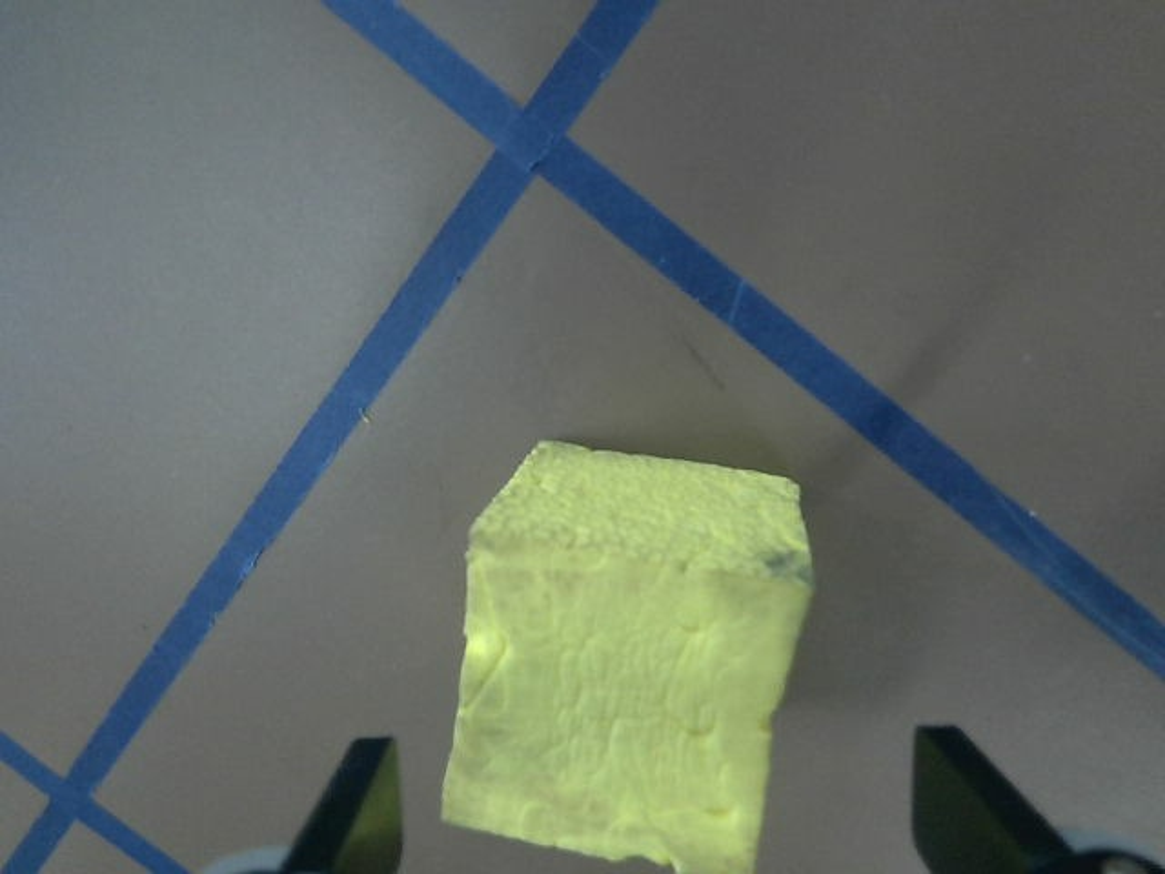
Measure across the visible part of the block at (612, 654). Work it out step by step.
Real size ~ 5.5 cm
Edges: (464, 630), (785, 684)
Size in pixels = sqrt((785 - 464)**2 + (684 - 630)**2) = 326 px
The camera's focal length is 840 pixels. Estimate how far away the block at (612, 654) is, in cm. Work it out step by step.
Depth = focal length * real size / size in pixels = 840 * 5.5 / 326 = 14.2 cm
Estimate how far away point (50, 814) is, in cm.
25.4
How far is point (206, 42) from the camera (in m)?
0.184
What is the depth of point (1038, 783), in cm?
19.9
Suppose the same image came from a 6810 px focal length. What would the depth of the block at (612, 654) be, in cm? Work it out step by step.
Depth = focal length * real size / size in pixels = 6810 * 5.5 / 326 = 114.9 cm
